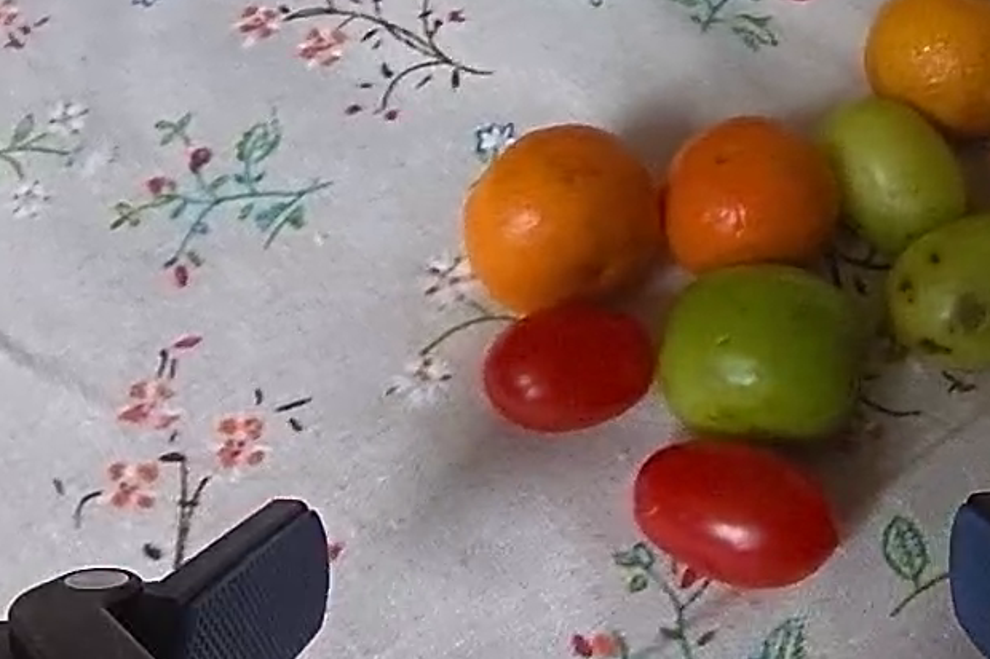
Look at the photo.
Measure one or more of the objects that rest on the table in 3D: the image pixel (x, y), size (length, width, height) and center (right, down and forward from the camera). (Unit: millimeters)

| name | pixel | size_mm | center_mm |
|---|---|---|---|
| red cherry tomato | [744, 516] | [28, 19, 15] | [35, 30, 174] |

